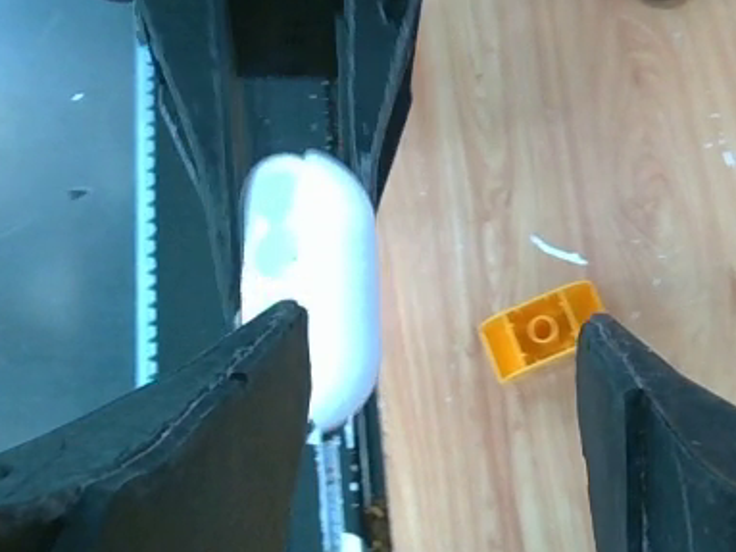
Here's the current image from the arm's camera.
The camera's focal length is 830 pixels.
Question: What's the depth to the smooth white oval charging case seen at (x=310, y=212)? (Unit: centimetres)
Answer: 19.7 centimetres

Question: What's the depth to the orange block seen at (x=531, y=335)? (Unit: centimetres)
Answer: 40.8 centimetres

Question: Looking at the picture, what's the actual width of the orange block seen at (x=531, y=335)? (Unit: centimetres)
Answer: 3.1 centimetres

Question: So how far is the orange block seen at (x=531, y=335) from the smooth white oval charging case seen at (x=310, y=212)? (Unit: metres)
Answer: 0.229 metres

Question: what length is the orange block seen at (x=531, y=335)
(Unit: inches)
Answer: 2.4 inches

